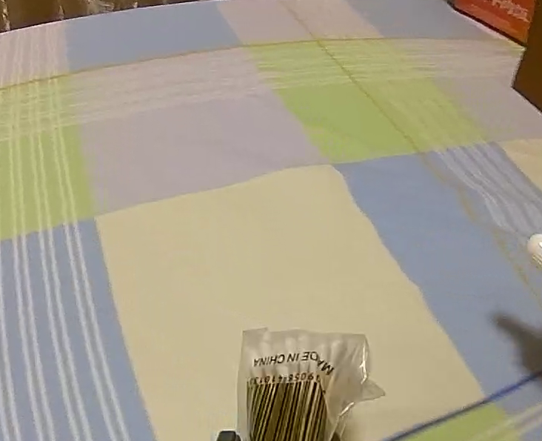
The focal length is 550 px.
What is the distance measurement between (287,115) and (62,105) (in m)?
0.15

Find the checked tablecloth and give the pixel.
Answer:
[220, 253]

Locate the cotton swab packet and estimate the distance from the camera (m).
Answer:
(294, 402), 0.141 m

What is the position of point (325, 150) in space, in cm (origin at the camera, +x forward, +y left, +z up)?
(34.4, -3.4, 4.4)

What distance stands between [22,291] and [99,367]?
5.9 cm

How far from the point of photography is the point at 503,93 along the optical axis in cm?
44.4

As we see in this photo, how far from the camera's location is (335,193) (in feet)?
1.03

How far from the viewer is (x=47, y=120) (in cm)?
34.2

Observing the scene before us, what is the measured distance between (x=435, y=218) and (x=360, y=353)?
0.17 meters

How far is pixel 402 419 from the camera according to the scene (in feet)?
0.70

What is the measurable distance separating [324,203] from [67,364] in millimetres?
162

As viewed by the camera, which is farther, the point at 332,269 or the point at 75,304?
the point at 332,269

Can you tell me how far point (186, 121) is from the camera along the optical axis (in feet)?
1.15

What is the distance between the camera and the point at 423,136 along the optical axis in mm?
371

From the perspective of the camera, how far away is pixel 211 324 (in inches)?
9.38

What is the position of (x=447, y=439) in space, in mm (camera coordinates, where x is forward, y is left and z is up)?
(207, -73, -88)

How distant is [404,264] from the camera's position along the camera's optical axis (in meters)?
0.28

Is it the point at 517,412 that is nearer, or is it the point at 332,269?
the point at 517,412
